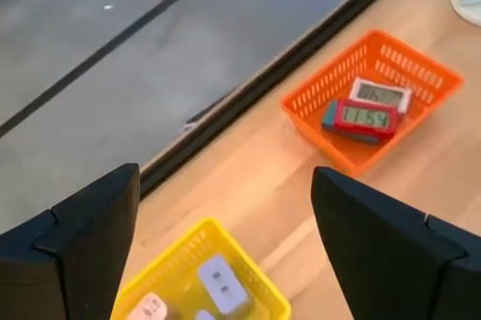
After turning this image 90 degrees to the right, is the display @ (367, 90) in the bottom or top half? bottom
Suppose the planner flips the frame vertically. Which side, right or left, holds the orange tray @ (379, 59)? right
